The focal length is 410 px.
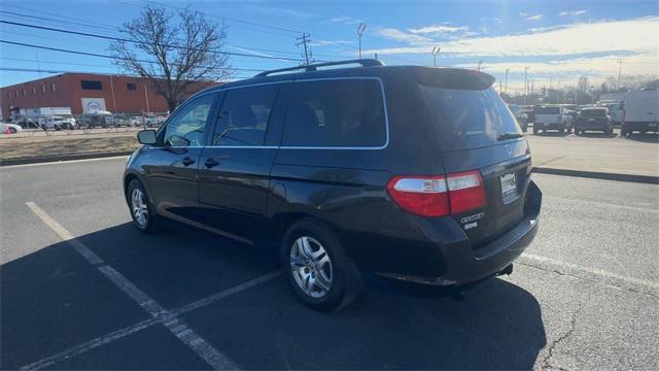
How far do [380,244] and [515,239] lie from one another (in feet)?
3.61

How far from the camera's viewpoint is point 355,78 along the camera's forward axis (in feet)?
10.1

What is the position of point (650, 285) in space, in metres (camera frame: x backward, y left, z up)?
(-3.59, -2.81, -0.88)

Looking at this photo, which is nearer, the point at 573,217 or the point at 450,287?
the point at 450,287

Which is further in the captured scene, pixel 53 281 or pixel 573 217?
pixel 573 217

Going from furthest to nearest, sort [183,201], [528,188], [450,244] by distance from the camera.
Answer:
[183,201], [528,188], [450,244]

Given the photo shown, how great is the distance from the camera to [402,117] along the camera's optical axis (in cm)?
275

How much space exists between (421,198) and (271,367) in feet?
4.75

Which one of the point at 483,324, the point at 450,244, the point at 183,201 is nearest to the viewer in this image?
the point at 450,244

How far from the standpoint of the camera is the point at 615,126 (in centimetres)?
3114

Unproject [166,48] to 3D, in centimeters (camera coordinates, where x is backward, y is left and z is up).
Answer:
(-2203, 879, 735)

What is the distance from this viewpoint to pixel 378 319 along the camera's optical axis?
10.4 feet

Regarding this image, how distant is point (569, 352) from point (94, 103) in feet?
270

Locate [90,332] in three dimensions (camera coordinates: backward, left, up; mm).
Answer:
(-3066, 1795, -1100)

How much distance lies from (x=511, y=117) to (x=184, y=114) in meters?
3.47

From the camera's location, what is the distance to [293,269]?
3.45m

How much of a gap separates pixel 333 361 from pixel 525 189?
2.16 metres

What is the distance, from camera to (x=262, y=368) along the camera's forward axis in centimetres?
262

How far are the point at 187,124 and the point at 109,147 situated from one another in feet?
54.2

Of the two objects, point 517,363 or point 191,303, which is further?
point 191,303

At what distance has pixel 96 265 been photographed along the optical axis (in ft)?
14.5

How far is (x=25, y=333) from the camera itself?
10.1 ft

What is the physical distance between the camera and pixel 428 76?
2918 millimetres
